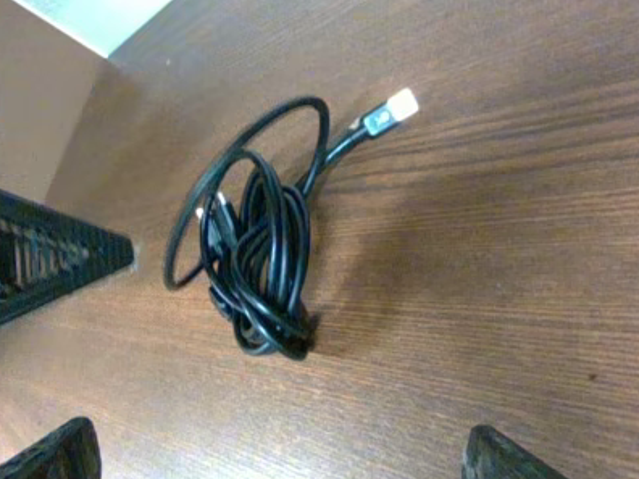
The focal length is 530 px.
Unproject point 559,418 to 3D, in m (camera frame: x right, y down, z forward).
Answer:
(0.084, 0.063, 0.187)

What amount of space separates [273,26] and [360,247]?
296 mm

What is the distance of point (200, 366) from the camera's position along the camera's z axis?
0.35 meters

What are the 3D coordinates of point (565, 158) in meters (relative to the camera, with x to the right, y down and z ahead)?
(0.103, -0.034, 0.228)

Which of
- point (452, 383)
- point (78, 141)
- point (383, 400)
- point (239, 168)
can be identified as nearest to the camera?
point (452, 383)

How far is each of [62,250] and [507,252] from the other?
0.649 feet

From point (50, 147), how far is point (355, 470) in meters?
0.90

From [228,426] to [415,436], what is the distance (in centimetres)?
13.2

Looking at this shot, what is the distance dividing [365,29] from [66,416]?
432 mm

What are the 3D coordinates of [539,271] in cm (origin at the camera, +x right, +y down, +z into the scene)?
(8.8, 1.3, 21.5)

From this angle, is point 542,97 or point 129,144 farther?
point 129,144

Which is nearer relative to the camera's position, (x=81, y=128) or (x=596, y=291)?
(x=596, y=291)

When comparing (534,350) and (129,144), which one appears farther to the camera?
(129,144)

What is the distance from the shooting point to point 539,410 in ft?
0.63

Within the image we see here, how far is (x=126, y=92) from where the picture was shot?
789 millimetres

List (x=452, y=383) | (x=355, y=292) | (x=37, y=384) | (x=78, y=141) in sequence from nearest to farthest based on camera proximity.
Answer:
1. (x=452, y=383)
2. (x=355, y=292)
3. (x=37, y=384)
4. (x=78, y=141)

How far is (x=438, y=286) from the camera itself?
0.806 ft

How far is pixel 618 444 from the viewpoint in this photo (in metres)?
0.17

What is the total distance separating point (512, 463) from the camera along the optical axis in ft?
0.25

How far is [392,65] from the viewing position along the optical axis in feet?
1.11

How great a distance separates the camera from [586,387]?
0.19 m

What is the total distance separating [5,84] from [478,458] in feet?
3.40

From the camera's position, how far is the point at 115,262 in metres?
0.24
